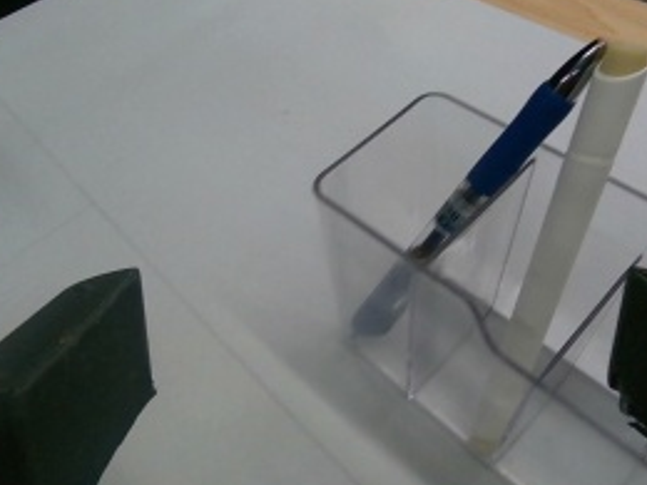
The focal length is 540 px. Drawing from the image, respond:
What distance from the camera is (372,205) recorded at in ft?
0.636

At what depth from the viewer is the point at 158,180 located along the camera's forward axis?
12.70 inches

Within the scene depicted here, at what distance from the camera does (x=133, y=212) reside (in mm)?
309

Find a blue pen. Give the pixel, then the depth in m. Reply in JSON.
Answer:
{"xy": [481, 182], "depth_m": 0.175}

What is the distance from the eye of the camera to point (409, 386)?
221 mm

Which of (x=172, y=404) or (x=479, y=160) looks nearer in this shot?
(x=479, y=160)

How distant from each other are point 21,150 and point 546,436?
0.346 meters

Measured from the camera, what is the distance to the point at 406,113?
0.604 ft

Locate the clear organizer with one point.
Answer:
[493,339]

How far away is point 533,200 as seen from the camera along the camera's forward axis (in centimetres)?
18.5

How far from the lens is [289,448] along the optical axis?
8.66 inches

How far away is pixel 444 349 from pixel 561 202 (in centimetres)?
5.6

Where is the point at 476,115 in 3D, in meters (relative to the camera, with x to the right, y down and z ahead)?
(0.051, -0.042, 0.180)

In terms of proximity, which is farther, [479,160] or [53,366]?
[479,160]

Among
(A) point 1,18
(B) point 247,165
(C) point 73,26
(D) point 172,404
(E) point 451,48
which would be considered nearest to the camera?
(D) point 172,404

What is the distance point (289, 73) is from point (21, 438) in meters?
0.340

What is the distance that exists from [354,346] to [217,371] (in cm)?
6.3

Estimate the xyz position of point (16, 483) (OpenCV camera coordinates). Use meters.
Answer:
(-0.035, 0.028, 0.061)

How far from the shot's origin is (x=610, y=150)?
5.78 inches
